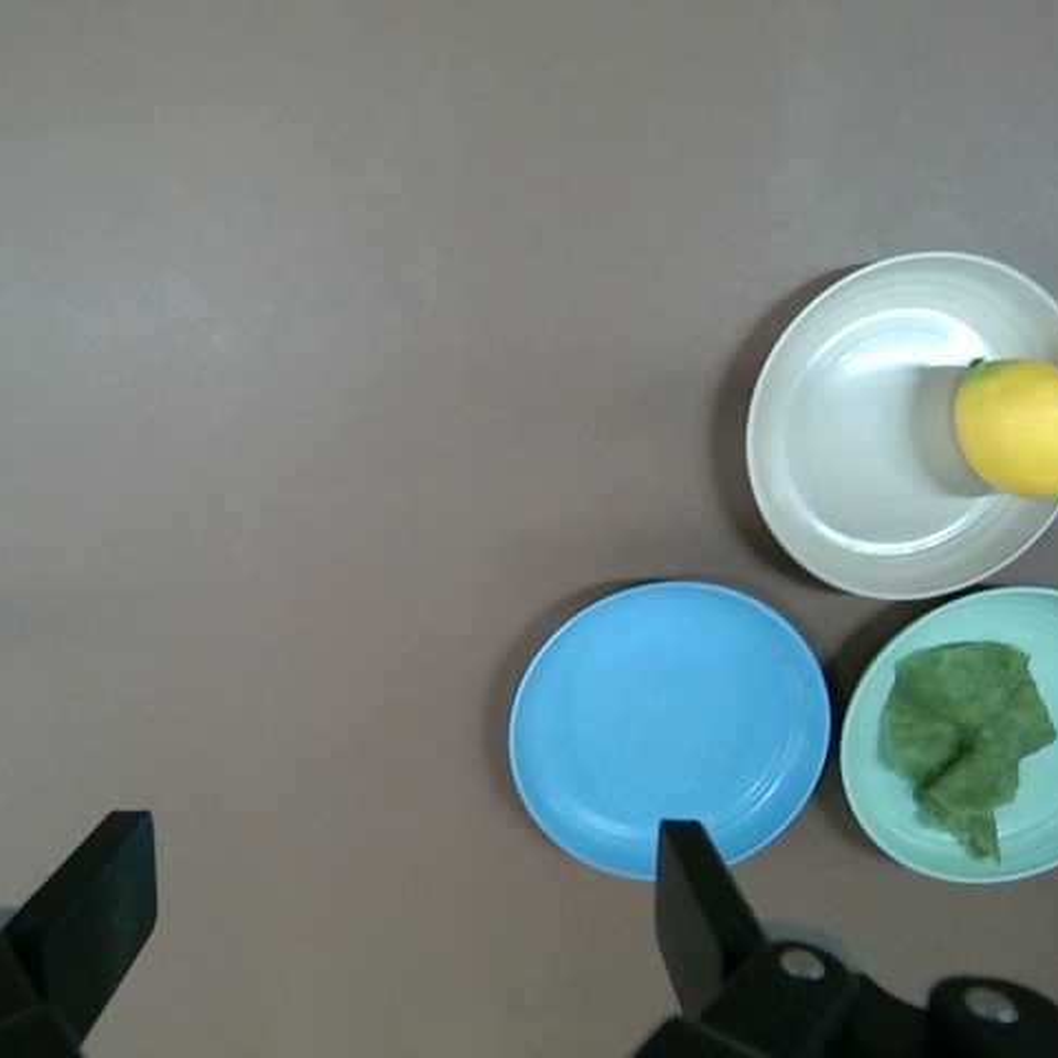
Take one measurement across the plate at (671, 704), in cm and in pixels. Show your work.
Real size ≈ 19.6 cm
Edges: (512, 757), (826, 697)
Apparent size = √((826 − 512)² + (757 − 697)²) = 320 px
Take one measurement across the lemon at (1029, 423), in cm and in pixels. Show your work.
Real size ≈ 7.3 cm
Edges: (1029, 360), (1029, 494)
Apparent size = 494 − 360 = 134 px
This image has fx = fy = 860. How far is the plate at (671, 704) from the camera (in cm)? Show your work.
Depth = focal length × real size ÷ apparent size = 860 × 19.6 ÷ 320 = 52.7 cm
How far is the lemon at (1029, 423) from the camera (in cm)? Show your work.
Depth = focal length × real size ÷ apparent size = 860 × 7.3 ÷ 134 = 46.9 cm
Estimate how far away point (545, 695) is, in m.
0.534
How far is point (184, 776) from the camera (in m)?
0.559
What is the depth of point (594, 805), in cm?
55.3
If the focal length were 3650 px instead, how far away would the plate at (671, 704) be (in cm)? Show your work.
Depth = focal length × real size ÷ apparent size = 3650 × 19.6 ÷ 320 = 223.6 cm
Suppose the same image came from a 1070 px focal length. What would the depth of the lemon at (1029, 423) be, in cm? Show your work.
Depth = focal length × real size ÷ apparent size = 1070 × 7.3 ÷ 134 = 58.3 cm
